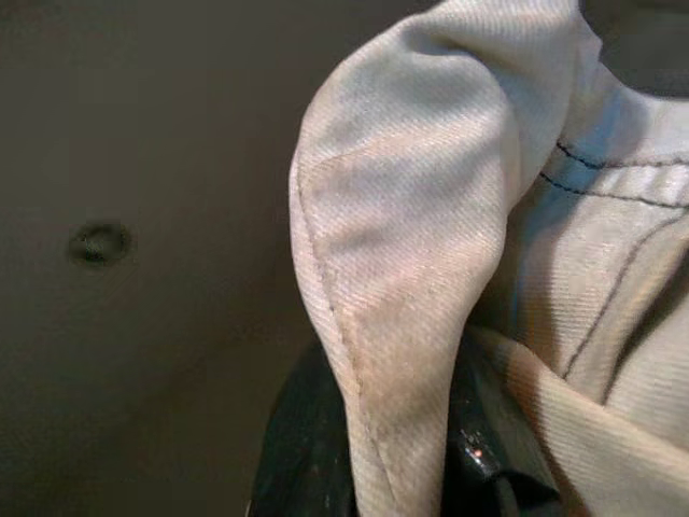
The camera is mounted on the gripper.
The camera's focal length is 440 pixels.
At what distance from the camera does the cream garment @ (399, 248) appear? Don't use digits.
Seven centimetres.
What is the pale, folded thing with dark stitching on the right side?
It looks like a cream garment made of twill fabric.
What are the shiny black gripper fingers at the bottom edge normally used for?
They are normally used for grasping and holding objects.
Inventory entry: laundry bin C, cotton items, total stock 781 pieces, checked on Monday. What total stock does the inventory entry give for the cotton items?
The entry gives a total stock of 781 pieces.
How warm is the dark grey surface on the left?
I can't tell its temperature from a photo.
